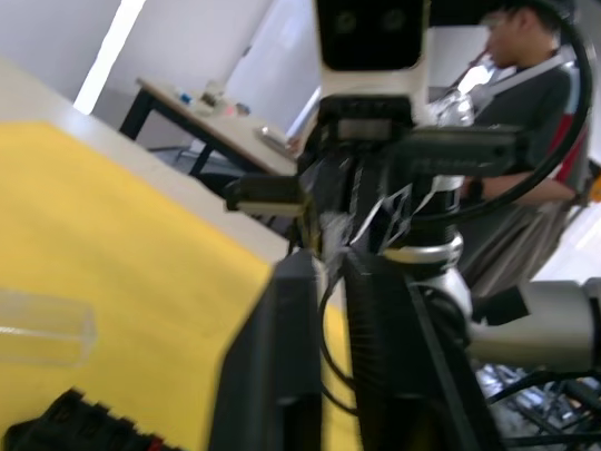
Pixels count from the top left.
Looking through the camera, the surface at (149, 439) is about 208 mm away.
The surface at (365, 176) appears at a camera distance of 168 mm.
The surface at (420, 274) sits 329 mm from the camera.
The surface at (481, 163) and the surface at (441, 314) sit about 183 mm from each other.
The distance from the surface at (149, 439) to the surface at (132, 166) is 521 mm.
The estimated depth of the surface at (441, 314) from the camera is 328 mm.
Depth comparison of the surface at (400, 81) and the surface at (132, 166): the farther is the surface at (132, 166).
The depth of the surface at (481, 163) is 173 mm.
